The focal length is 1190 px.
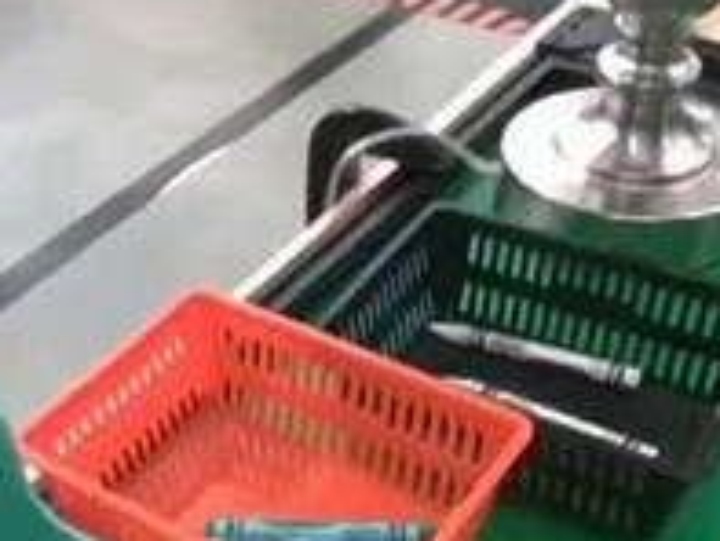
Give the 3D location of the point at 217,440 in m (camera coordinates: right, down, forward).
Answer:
(-0.059, 0.070, 0.481)

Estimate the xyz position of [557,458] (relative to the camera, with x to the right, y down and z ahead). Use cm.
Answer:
(7.2, 7.0, 44.4)

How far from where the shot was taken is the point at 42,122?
2.43m

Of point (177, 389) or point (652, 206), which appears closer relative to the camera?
point (177, 389)

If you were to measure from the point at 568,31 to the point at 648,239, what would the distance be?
219 millimetres

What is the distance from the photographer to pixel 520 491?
461mm

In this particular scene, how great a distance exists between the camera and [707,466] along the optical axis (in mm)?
420

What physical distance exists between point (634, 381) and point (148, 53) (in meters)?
2.30

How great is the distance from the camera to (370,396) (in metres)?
0.45

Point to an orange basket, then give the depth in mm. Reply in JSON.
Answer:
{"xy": [279, 440], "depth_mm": 481}

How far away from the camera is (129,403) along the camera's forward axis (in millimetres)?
453

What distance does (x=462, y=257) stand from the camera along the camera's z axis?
0.54 metres

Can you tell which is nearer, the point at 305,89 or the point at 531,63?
the point at 531,63

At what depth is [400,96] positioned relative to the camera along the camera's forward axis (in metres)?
2.49

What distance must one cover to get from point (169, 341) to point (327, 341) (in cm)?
6.5

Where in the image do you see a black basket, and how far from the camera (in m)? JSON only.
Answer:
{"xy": [571, 334], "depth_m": 0.525}

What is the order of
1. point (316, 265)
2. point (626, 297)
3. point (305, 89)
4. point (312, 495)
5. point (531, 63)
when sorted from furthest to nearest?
1. point (305, 89)
2. point (531, 63)
3. point (316, 265)
4. point (626, 297)
5. point (312, 495)

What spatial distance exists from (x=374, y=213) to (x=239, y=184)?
1650 millimetres

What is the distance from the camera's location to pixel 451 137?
0.67 metres
